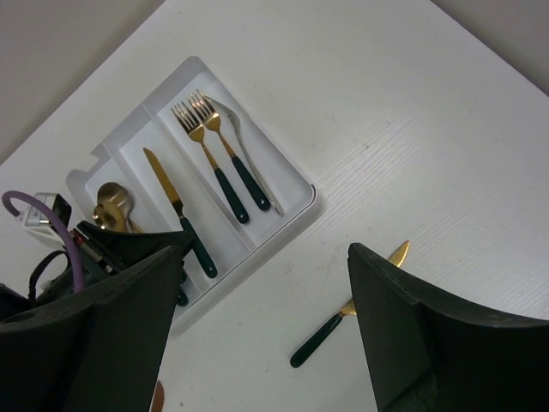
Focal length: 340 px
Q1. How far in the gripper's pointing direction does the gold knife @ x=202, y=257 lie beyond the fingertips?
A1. Roughly 0.142 m

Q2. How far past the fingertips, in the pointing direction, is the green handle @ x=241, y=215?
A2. Roughly 0.186 m

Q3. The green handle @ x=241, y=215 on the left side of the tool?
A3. Yes

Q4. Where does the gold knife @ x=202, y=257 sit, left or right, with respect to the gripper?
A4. Left

